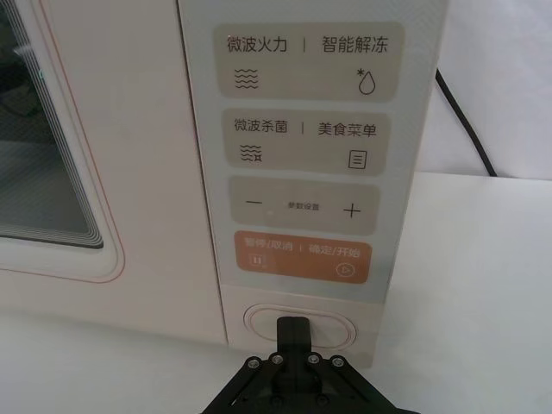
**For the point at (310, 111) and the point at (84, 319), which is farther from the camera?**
the point at (84, 319)

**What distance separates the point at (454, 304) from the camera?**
about 0.239 meters

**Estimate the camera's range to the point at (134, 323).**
about 0.202 meters

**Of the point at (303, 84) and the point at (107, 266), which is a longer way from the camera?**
the point at (107, 266)

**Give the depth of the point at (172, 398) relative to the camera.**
about 0.185 meters

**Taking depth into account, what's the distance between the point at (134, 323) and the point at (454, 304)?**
about 0.214 meters

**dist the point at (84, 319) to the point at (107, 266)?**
about 0.056 meters

